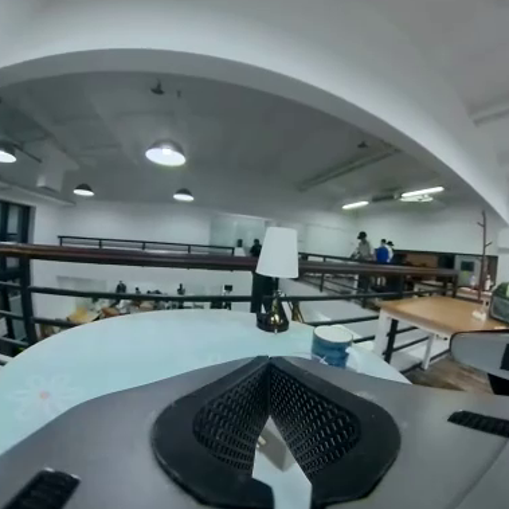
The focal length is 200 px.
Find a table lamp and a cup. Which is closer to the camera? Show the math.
Table lamp: at (277, 271), depth ≈ 68.2 cm
Cup: at (332, 347), depth ≈ 32.0 cm
Compare the depths: 32.0 < 68.2
Closer: cup
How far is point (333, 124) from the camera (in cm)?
300.2
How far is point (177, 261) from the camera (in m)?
0.94
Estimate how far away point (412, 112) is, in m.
1.43
